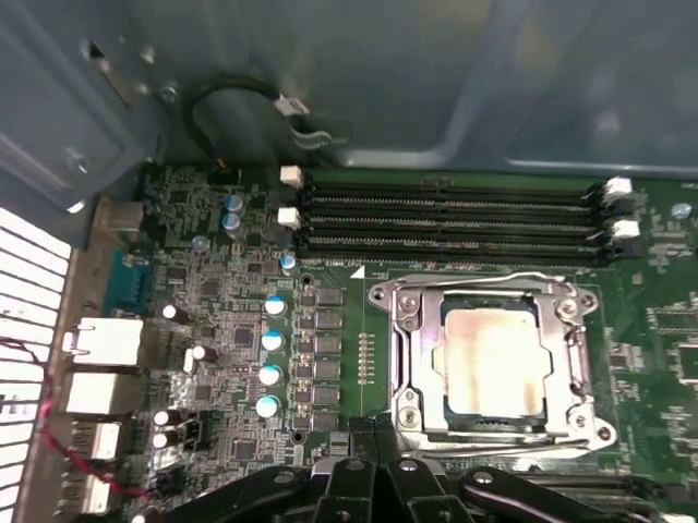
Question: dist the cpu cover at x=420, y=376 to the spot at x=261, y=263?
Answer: Just about 8.5 centimeters.

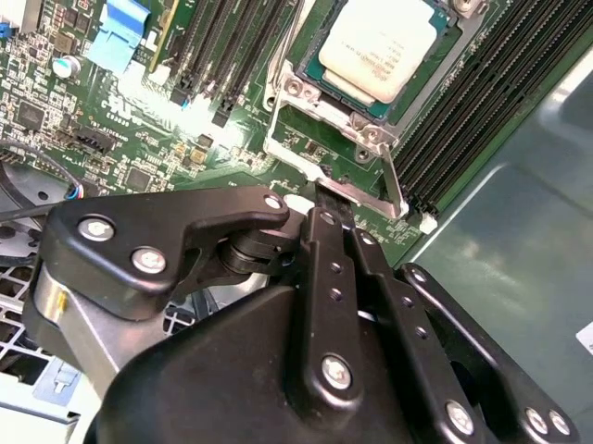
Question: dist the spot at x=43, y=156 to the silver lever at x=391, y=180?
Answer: Just about 18.5 centimeters.

